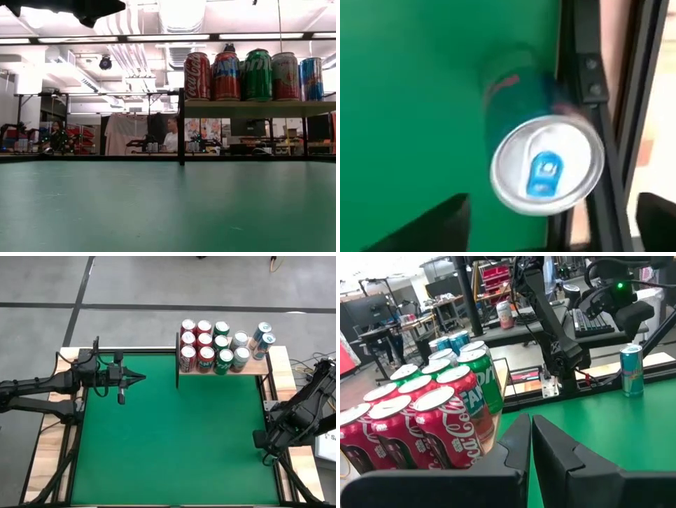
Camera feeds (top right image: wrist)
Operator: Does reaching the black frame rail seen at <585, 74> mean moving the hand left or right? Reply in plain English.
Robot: To grasp the black frame rail seen at <585, 74>, the jaws have to slide right.
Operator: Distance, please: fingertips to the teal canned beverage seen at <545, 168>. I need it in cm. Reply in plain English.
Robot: From the fingertips, the distance to the teal canned beverage seen at <545, 168> comes to 4.4 cm.
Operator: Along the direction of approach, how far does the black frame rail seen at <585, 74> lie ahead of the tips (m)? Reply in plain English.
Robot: In the gripper's forward direction, the gap from the tips to the black frame rail seen at <585, 74> measures 0.124 m.
